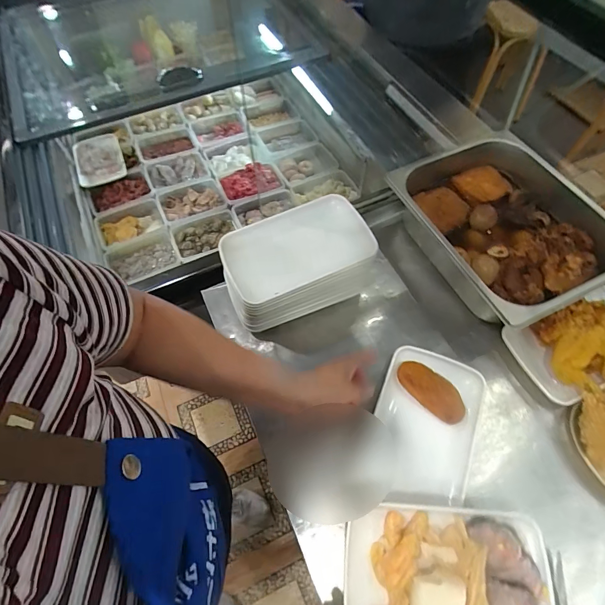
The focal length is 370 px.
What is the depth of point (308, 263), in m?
0.516
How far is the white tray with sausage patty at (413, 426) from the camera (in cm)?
49.5
